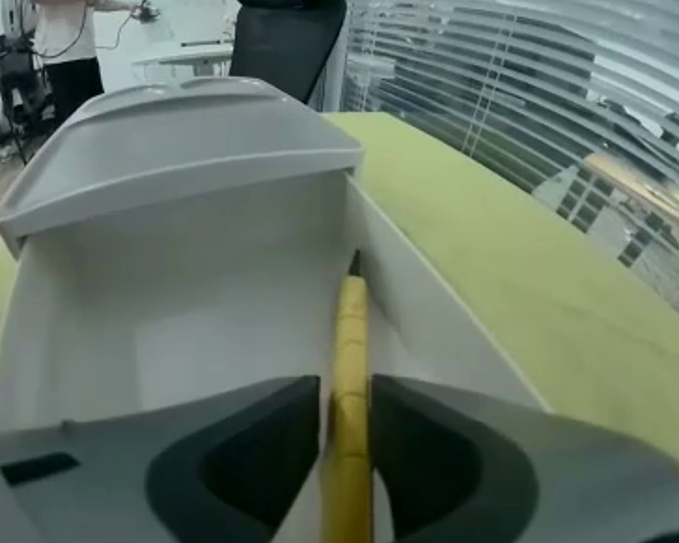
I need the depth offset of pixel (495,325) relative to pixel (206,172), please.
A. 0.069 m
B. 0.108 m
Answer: A. 0.069 m
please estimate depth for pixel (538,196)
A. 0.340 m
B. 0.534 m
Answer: A. 0.340 m
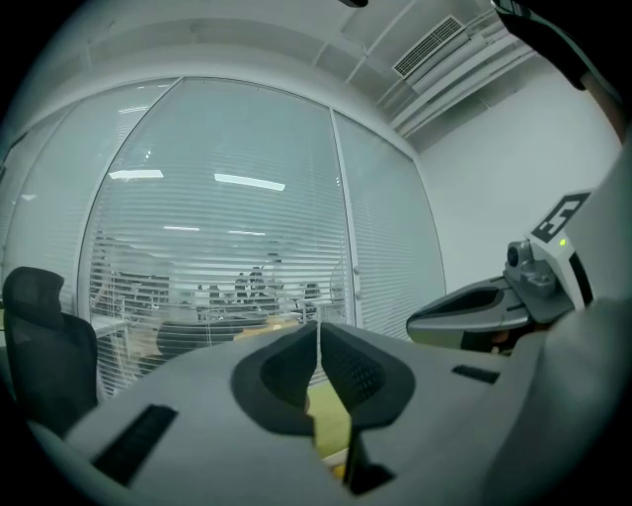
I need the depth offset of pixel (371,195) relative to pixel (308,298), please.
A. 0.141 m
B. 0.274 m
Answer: B. 0.274 m
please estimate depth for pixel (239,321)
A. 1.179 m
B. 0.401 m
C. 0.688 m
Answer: B. 0.401 m
